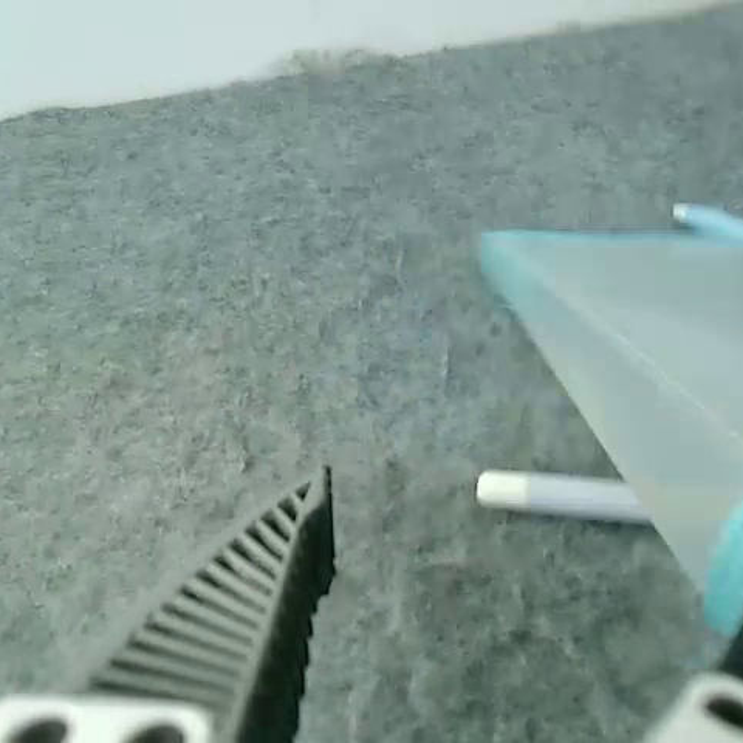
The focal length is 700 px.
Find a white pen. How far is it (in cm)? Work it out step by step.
Location: (556, 496)
Opposite edges: (562, 515), (566, 475)
Size in the image = sqrt((566 - 562)^2 + (515 - 475)^2) = 40 px
Actual size: about 1.2 cm
Depth = focal length * actual size / size in the image = 700 * 1.2 / 40 = 21.0 cm
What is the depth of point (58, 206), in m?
0.30
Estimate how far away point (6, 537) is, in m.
0.23
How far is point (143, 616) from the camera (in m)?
0.09
